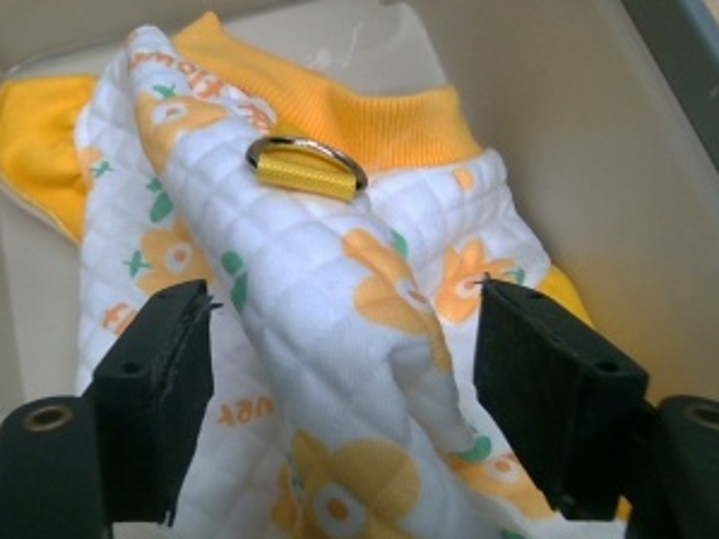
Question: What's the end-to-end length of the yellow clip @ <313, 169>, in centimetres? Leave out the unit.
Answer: 2.5

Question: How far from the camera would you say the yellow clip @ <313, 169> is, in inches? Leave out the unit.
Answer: 4.1

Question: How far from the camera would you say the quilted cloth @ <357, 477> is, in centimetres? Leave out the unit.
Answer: 7.7

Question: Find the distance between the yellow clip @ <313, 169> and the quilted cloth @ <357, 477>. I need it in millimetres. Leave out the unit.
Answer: 58

